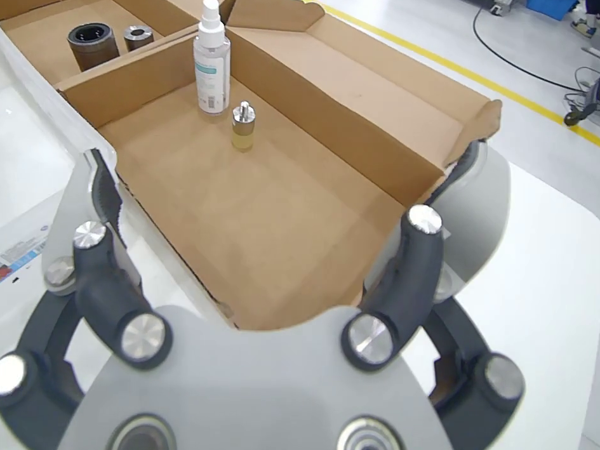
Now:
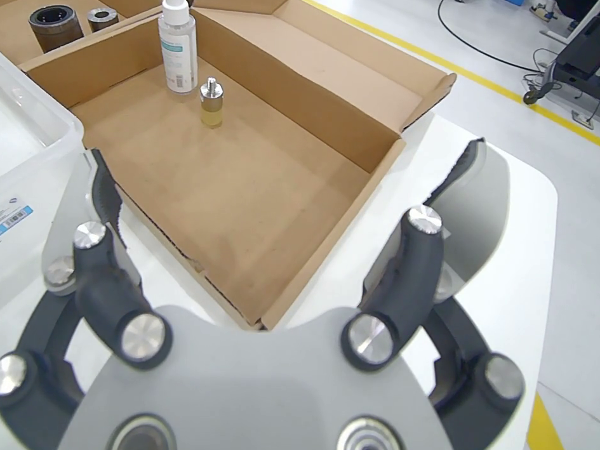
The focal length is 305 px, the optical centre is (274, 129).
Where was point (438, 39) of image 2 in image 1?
[472, 54]
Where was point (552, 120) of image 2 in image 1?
[595, 143]
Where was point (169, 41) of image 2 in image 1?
[203, 63]
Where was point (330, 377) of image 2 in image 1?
on the gripper
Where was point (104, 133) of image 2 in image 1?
[134, 153]
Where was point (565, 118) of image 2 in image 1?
out of view
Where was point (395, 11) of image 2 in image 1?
[428, 23]
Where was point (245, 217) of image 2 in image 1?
[274, 250]
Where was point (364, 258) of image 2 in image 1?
hidden
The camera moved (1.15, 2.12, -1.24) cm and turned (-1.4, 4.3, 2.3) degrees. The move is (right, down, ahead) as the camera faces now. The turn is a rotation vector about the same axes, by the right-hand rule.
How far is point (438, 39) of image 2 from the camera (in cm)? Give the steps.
Same point in image 1: (472, 54)
Lens distortion: too large to triangulate
Estimated depth ~ 196.0 cm
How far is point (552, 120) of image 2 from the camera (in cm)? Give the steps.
Same point in image 1: (595, 143)
Lens distortion: too large to triangulate
Estimated depth ~ 154.4 cm
